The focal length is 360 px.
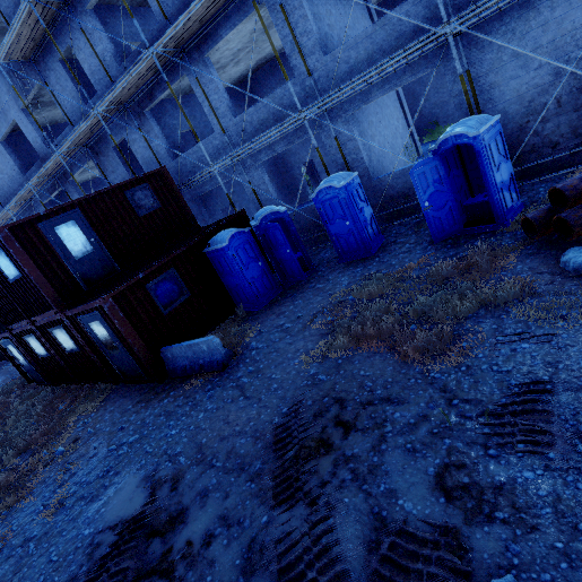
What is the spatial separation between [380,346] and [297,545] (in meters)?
3.35

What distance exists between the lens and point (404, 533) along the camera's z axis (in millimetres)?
3543

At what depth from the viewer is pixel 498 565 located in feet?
9.71

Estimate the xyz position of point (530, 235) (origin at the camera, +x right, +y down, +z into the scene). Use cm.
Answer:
(452, -105, 690)

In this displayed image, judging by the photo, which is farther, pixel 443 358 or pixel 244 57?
pixel 244 57

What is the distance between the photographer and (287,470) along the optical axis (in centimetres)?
482

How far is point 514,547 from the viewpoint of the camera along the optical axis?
9.86 feet

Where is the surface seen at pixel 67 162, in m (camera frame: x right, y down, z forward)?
(-11.74, -6.75, 18.73)

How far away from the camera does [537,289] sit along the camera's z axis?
573 cm

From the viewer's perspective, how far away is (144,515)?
5.29m

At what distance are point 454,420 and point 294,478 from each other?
6.85ft

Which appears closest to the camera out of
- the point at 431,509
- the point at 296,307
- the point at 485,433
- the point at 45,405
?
the point at 431,509

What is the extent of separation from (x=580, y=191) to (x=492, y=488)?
5.23m

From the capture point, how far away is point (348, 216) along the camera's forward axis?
33.2 ft

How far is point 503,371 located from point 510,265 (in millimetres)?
2813

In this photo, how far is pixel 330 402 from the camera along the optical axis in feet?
18.4

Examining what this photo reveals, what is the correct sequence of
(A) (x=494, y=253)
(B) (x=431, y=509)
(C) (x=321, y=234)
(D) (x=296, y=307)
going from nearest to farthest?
(B) (x=431, y=509), (A) (x=494, y=253), (D) (x=296, y=307), (C) (x=321, y=234)

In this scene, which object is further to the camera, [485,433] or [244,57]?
[244,57]

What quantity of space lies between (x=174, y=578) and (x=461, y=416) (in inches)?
153

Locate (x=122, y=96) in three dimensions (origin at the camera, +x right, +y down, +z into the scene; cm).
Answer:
(-664, -766, 1409)

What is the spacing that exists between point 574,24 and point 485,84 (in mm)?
1946

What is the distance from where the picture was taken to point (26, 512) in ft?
22.3

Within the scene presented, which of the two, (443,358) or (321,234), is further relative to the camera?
(321,234)
